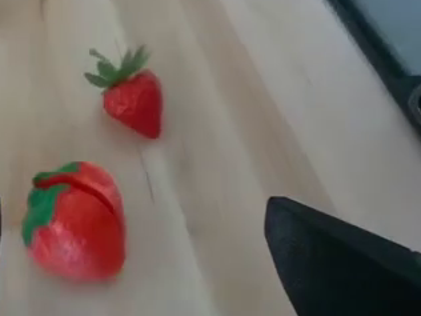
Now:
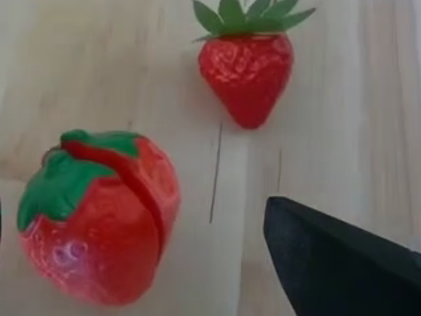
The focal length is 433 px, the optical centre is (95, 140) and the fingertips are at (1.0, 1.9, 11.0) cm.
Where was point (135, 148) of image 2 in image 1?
[77, 168]
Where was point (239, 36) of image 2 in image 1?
[119, 83]
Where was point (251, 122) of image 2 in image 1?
[153, 133]
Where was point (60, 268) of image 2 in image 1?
[61, 260]
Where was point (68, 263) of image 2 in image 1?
[64, 254]
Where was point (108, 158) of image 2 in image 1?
[63, 178]
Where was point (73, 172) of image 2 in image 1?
[46, 197]
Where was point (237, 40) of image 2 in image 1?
[119, 86]
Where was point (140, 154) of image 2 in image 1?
[81, 169]
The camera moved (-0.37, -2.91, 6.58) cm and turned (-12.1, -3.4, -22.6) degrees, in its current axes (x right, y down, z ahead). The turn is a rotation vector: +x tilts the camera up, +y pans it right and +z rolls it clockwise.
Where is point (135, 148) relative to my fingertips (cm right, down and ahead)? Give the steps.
Match in image 1: (77, 168)
Lens distortion: small
Without the rotation = (77, 168) rotated by (12.1, 3.4, 22.6) degrees = (111, 74)
Parallax in y = 74 − 148 = -74 px
Pixels from centre = 74 − 140 = -66 px
Depth = (focal length × move down − pixels from centre × move ahead) ÷ parallax = (433 × (-2.91) − (-66) × 6.58) ÷ (-74) = (-1260.03 − (-434.28)) ÷ (-74) = -825.75 ÷ (-74) = 11.2 cm
Right of the camera = (x − centre x) × depth ÷ focal length = (135 − 95) × 11.2 ÷ 433 = 1.0 cm
Down from the camera = (y − centre y) × depth ÷ focal length = (148 − 140) × 11.2 ÷ 433 = 0.2 cm
From the fingertips = (right, down, depth) − fingertips = (1.0, 0.2, 11.2) − (1.0, 1.9, 11.0) = (0.0, -1.7, 0.2) cm
Between the fingers? maybe
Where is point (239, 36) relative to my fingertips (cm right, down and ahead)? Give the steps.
Match in image 1: (119, 83)
Lens distortion: small
Without the rotation = (119, 83) rotated by (12.1, 3.4, 22.6) degrees = (186, 8)
Parallax in x = 186 − 239 = -53 px
Pixels from centre = 186 − 95 = 91 px
Depth = (focal length × move right − pixels from centre × move ahead) ÷ parallax = (433 × (-0.37) − 91 × 6.58) ÷ (-53) = (-160.21 − 598.78) ÷ (-53) = -758.99 ÷ (-53) = 14.3 cm
Right of the camera = (x − centre x) × depth ÷ focal length = (239 − 95) × 14.3 ÷ 433 = 4.8 cm
Down from the camera = (y − centre y) × depth ÷ focal length = (36 − 140) × 14.3 ÷ 433 = -3.4 cm
From the fingertips = (right, down, depth) − fingertips = (4.8, -3.4, 14.3) − (1.0, 1.9, 11.0) = (3.8, -5.3, 3.3) cm
Between the fingers? no
